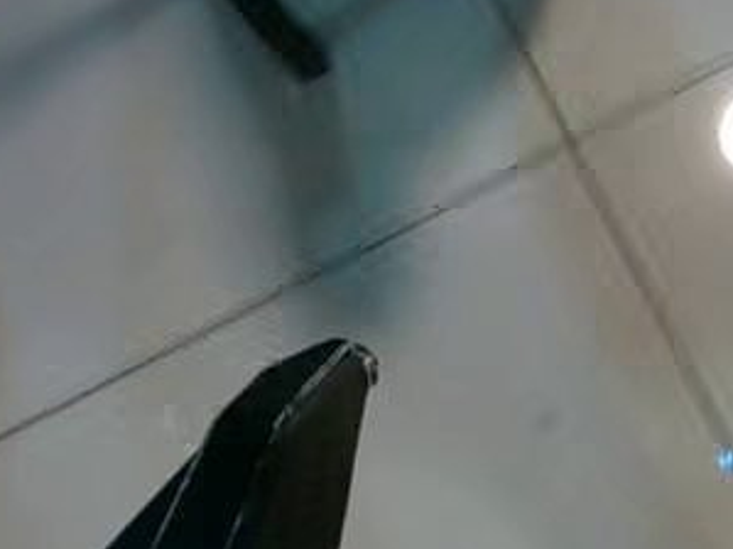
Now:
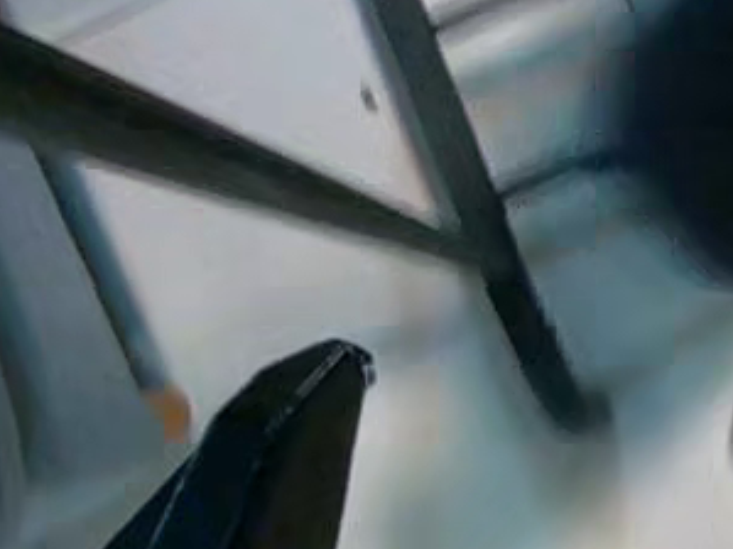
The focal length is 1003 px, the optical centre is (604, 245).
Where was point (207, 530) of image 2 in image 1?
on the gripper
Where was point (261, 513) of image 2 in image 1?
on the gripper
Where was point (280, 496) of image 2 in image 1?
on the gripper
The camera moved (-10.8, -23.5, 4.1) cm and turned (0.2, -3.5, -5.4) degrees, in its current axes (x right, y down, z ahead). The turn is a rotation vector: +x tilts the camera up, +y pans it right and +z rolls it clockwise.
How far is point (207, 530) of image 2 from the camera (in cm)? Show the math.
Same point in image 1: it moves with the camera, so can't triangulate
Depth by eye ≈ 7.8 cm
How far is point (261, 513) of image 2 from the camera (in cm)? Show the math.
Same point in image 1: it moves with the camera, so can't triangulate
Depth by eye ≈ 8.3 cm
